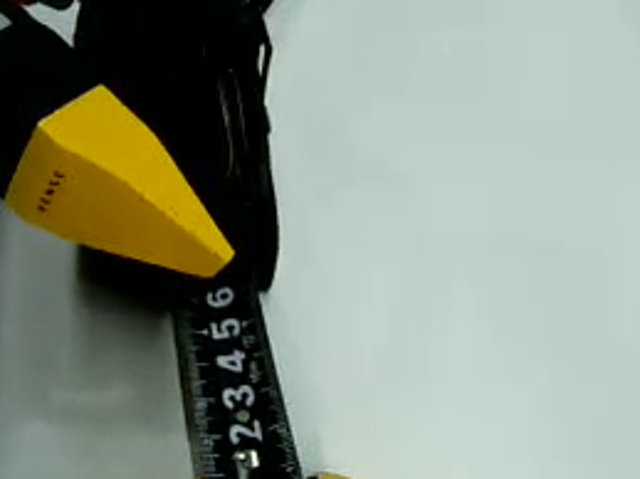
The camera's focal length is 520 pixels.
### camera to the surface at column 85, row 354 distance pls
15.2 centimeters

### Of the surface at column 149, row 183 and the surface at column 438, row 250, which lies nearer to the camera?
the surface at column 149, row 183

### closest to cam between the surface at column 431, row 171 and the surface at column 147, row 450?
the surface at column 147, row 450

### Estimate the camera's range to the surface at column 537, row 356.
14.8 centimeters

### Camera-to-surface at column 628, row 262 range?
16.5 centimeters

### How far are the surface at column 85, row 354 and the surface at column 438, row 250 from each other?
12.0 centimeters

